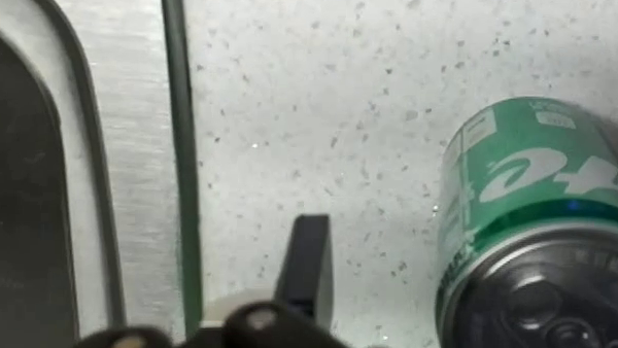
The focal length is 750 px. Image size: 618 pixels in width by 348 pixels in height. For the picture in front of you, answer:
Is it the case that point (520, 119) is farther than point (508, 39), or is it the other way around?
point (508, 39)

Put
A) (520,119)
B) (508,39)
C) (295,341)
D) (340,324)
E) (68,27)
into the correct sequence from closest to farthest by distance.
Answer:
(295,341) → (520,119) → (508,39) → (68,27) → (340,324)

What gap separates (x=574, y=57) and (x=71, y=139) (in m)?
0.176

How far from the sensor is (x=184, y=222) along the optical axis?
276 mm

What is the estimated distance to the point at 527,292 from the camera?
15.4cm

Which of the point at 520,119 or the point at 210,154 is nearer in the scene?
the point at 520,119

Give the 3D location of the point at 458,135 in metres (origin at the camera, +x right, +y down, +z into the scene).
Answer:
(0.048, -0.012, 0.238)

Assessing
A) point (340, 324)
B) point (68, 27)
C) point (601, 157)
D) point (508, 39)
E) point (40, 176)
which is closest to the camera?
point (601, 157)

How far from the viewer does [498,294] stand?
15.5 centimetres

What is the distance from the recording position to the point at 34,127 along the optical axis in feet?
1.380

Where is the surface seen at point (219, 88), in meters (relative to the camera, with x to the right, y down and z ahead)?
(-0.030, -0.029, 0.260)

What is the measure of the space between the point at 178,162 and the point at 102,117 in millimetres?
30

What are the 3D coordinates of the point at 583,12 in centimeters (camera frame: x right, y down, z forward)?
(8.7, -5.1, 22.9)

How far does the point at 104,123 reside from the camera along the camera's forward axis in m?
0.269

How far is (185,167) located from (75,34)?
57 mm

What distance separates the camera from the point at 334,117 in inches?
10.06

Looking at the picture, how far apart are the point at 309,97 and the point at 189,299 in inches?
3.57

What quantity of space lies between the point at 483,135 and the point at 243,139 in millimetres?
89

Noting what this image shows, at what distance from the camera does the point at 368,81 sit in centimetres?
24.9

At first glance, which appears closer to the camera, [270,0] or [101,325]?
[270,0]

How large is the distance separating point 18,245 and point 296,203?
246mm

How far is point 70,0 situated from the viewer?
0.256m

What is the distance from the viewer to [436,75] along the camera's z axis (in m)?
0.244
